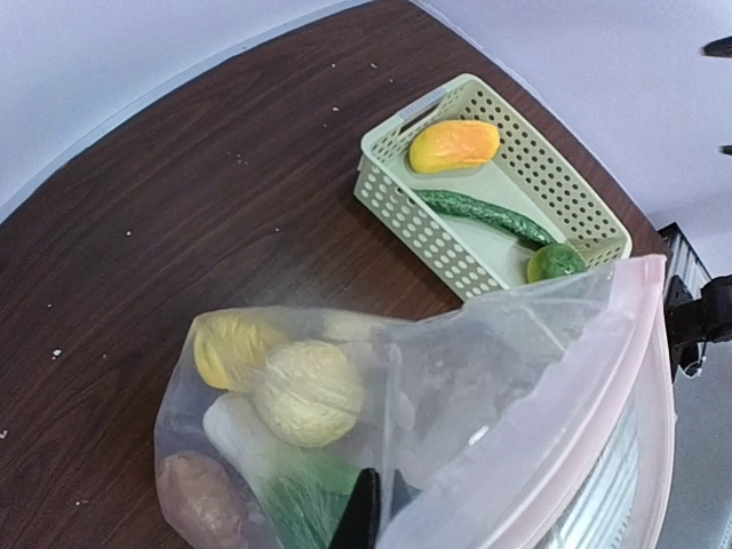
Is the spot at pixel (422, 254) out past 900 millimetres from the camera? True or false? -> false
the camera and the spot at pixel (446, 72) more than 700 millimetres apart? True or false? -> false
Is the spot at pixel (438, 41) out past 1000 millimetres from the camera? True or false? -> false
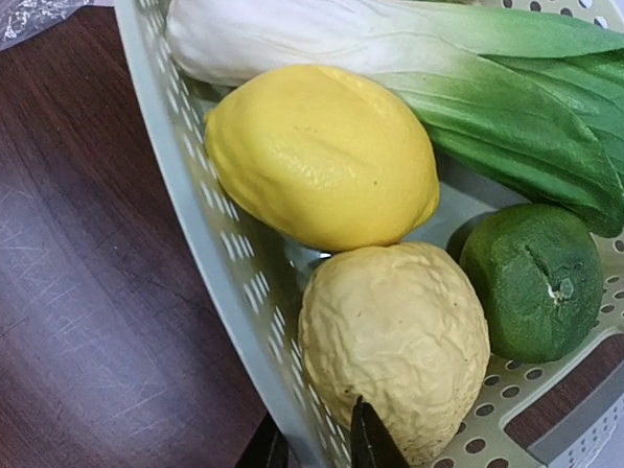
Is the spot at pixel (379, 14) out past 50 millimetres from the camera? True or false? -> true
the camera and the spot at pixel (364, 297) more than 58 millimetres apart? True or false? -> true
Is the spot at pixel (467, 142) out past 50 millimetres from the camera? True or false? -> true
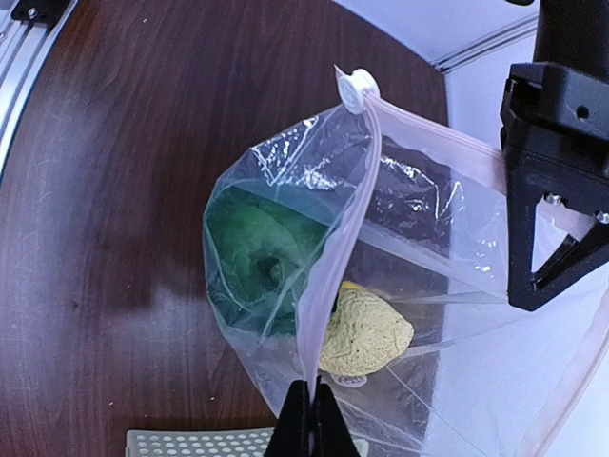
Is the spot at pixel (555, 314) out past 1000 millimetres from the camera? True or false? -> false
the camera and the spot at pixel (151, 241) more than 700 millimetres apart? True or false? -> false
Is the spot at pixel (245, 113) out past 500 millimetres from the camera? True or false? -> false
